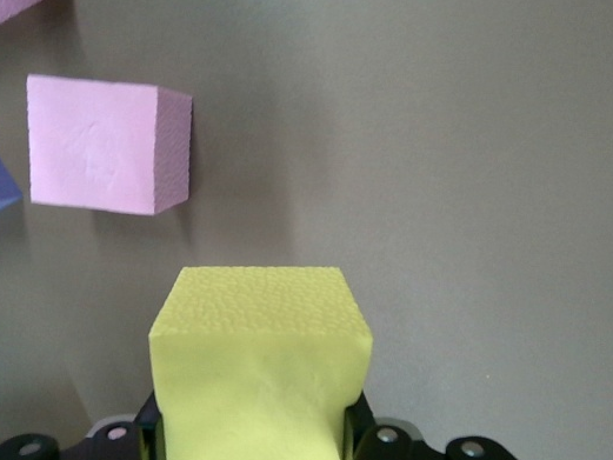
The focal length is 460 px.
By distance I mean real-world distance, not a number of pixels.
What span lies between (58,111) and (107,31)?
3.02 inches

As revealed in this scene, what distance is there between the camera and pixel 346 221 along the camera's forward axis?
0.914ft

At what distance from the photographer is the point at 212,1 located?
0.838ft

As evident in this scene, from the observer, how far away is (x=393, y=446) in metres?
0.11

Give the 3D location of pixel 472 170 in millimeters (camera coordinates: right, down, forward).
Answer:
(97, -35, 272)

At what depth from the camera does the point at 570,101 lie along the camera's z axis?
10.39 inches

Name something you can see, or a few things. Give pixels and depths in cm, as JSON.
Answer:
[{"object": "pink block", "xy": [107, 145], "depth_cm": 21.2}, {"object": "yellow block", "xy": [259, 362], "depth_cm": 12.4}]

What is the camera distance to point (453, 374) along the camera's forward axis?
298mm

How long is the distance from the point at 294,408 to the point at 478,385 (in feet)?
0.69

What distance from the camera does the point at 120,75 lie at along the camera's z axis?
264mm

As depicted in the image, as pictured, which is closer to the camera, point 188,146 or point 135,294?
point 188,146

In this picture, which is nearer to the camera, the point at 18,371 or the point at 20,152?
the point at 20,152

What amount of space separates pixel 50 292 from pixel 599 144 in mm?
350

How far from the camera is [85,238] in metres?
0.28

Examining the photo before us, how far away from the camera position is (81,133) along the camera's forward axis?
8.33 inches

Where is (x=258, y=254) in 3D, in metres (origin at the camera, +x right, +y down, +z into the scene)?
(-0.030, 0.015, 0.283)

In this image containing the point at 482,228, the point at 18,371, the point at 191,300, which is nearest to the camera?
the point at 191,300

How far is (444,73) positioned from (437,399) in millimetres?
205
